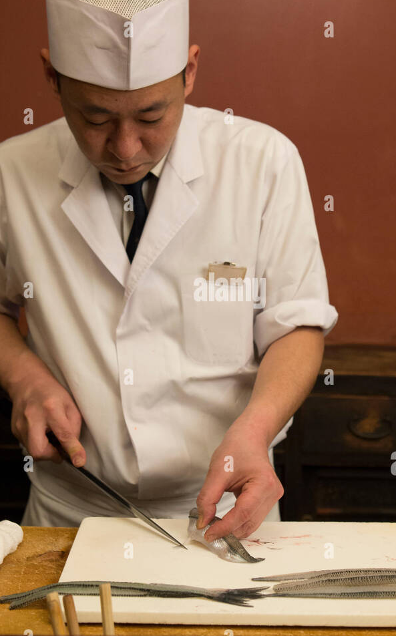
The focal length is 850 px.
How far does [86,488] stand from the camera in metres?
1.73

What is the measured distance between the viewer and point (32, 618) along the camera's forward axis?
3.72 feet

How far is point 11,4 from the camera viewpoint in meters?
3.00

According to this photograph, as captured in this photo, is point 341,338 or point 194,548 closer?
point 194,548

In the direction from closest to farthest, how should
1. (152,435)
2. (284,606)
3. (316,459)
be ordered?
(284,606)
(152,435)
(316,459)

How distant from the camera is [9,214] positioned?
5.83 ft

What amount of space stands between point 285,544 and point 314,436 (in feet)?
4.44

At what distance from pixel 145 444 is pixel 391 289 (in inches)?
67.8

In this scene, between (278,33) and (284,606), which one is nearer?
(284,606)

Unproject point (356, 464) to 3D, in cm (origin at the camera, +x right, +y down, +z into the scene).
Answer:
(50, 47, 267)

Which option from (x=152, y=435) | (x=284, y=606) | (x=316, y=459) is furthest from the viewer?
(x=316, y=459)

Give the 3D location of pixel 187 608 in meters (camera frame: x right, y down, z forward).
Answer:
(-0.01, 0.38, 1.12)

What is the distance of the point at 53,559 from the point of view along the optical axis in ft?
4.40

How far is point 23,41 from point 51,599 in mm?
2431

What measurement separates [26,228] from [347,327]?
167 cm

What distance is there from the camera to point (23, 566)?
4.30ft

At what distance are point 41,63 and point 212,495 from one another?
210cm

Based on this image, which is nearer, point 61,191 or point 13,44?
point 61,191

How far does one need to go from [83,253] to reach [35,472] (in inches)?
19.1

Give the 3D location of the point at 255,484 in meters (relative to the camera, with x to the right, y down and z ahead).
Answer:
(0.09, 0.27, 1.35)

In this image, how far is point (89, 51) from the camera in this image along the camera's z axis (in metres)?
1.43

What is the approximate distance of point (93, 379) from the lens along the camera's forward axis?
5.56 ft

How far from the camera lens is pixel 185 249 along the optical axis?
172 cm
